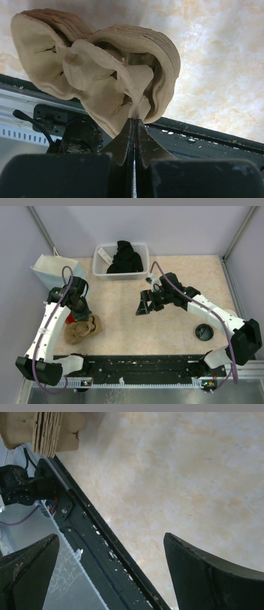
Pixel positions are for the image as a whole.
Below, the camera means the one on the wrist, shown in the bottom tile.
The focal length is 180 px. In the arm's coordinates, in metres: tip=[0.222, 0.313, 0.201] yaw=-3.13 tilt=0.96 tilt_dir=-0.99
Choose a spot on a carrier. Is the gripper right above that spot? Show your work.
Carrier: pixel (40, 428)
Going straight down, the gripper lands at: (182, 515)
Error right in the image ≈ -0.182 m
Error up in the image ≈ 0.137 m
Image right, in the arm's axes = (cos(yaw), sin(yaw)) = (cos(-3.13), sin(-3.13)) = (-1.000, -0.012)
Image up, in the arm's axes = (-sin(yaw), cos(yaw)) = (0.012, -1.000)
Move = error right × image right + error up × image up = -0.182 × (-1.000, -0.012) + 0.137 × (0.012, -1.000) = (0.184, -0.135) m
Goal = tip + move = (0.222, 0.313) + (0.184, -0.135) = (0.406, 0.178) m
Length of the move = √(0.184² + (-0.135)²) = 0.228 m
Lined up (within 0.02 m)? 0.228 ≥ 0.02, so no
